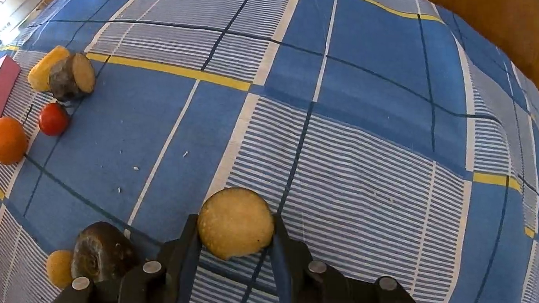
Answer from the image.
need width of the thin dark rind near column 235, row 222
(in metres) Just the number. 0.03
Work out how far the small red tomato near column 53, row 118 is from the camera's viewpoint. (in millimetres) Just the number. 142
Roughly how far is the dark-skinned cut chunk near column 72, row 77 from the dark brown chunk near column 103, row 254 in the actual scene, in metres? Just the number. 0.13
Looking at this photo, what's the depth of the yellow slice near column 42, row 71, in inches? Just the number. 6
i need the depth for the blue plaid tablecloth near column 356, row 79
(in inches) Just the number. 6
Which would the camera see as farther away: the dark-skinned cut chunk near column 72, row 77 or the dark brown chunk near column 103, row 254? dark-skinned cut chunk
